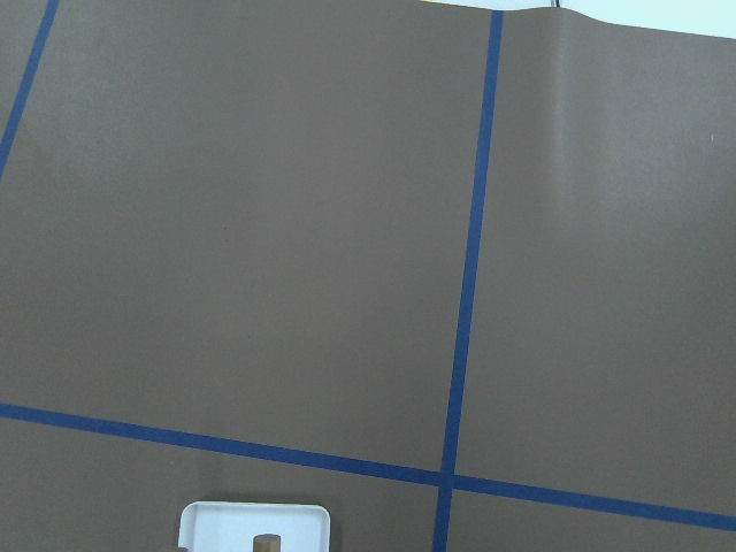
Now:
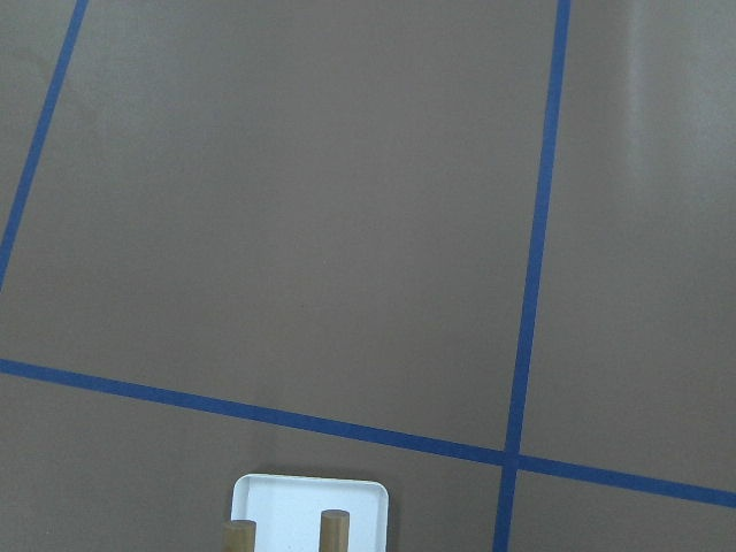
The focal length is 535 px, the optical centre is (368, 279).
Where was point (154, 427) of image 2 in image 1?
[105, 458]
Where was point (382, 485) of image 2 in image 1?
[324, 509]
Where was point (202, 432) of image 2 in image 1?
[152, 462]
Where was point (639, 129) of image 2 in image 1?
[563, 166]
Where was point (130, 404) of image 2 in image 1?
[81, 436]
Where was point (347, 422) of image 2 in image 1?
[292, 449]
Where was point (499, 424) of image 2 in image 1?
[435, 447]
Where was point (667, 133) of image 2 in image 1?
[588, 170]
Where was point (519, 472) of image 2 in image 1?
[454, 491]
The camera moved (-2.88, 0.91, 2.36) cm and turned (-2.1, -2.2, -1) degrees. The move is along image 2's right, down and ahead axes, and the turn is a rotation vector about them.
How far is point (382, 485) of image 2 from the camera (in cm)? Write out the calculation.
In image 1: (324, 509)
Lens distortion: small
Without the rotation = (324, 509) rotated by (2.1, 2.2, 1) degrees = (341, 485)
Disparity in x = 341 - 382 = -41 px
Pixels from centre = 341 - 368 = -27 px
Depth = (focal length * move right - pixels from centre * move ahead) / disparity = (535 * (-2.88) - (-27) * 2.36) / (-41) = (-1540.8 - (-63.72)) / (-41) = -1477.08 / (-41) = 36.0 cm
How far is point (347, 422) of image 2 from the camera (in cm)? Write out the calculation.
In image 1: (292, 449)
Lens distortion: small
Without the rotation = (292, 449) rotated by (2.1, 2.2, 1) degrees = (311, 426)
Disparity in x = 311 - 347 = -36 px
Pixels from centre = 311 - 368 = -57 px
Depth = (focal length * move right - pixels from centre * move ahead) / disparity = (535 * (-2.88) - (-57) * 2.36) / (-36) = (-1540.8 - (-134.52)) / (-36) = -1406.28 / (-36) = 39.1 cm
